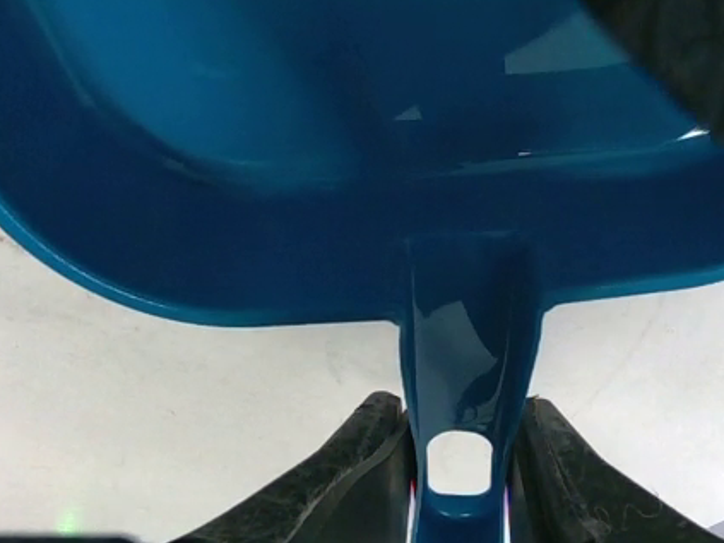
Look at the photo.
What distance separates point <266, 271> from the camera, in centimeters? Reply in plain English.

The camera is separated from point <266, 271> by 11.3 cm.

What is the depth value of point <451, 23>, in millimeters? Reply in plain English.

The z-distance from the camera to point <451, 23> is 110 mm.

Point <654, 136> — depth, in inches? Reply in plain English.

Relative to the camera, point <654, 136> sits at a depth of 4.6 in.

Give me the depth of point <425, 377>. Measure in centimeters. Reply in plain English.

Point <425, 377> sits 11.7 cm from the camera.

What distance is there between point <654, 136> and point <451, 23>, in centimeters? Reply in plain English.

Measured in 3D, the distance from point <654, 136> to point <451, 23> is 3.8 cm.

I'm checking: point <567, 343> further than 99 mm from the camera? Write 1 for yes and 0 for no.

1

